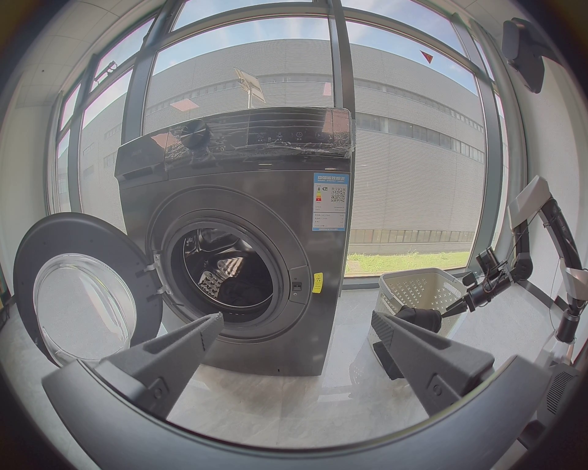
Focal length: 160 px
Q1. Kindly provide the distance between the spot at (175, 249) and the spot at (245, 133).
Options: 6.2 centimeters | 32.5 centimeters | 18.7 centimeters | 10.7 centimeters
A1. 32.5 centimeters

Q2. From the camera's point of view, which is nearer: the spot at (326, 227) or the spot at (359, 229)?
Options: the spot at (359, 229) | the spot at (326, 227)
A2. the spot at (326, 227)

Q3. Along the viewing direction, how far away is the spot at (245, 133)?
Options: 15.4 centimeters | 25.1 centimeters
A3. 25.1 centimeters

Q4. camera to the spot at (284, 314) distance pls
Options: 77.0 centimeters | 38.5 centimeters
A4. 38.5 centimeters

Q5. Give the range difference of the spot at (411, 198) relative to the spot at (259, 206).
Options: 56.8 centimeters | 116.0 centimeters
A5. 56.8 centimeters

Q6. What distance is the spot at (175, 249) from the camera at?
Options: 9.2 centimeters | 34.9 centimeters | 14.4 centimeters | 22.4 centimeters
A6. 34.9 centimeters

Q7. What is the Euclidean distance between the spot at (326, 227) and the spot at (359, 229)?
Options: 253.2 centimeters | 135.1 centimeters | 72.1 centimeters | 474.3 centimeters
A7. 72.1 centimeters

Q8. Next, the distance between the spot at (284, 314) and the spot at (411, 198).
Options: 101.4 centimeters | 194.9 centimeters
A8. 101.4 centimeters

